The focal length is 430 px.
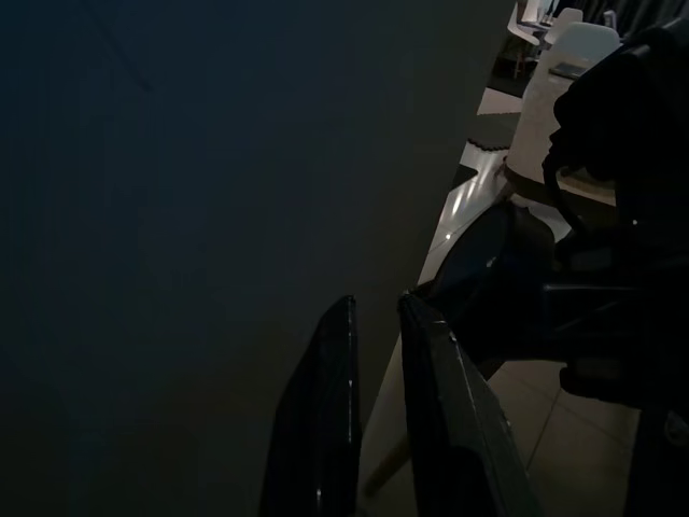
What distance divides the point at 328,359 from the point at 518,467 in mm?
36

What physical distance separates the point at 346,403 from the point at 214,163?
0.569 feet

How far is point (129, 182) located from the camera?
18.3 centimetres

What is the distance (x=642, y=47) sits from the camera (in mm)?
152

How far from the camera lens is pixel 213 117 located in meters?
0.20

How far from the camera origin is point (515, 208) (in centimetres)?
16.7

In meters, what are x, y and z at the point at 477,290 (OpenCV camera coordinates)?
(0.045, 0.010, 0.145)

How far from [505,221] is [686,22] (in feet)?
0.31

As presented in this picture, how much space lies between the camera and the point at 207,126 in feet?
0.66

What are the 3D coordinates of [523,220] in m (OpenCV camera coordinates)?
(0.068, -0.015, 0.161)

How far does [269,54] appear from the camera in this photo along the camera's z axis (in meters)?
0.21

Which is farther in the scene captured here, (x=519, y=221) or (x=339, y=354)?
(x=519, y=221)

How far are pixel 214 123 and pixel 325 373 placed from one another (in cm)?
16.2

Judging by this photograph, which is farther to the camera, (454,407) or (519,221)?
(519,221)

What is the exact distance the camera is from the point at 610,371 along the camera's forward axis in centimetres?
14.4

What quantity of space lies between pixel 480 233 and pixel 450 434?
119mm

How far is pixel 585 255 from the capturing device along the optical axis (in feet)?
0.53

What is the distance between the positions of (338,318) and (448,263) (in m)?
0.10

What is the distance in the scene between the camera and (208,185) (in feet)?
0.72

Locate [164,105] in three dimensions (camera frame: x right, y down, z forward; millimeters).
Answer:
(-74, -65, 177)
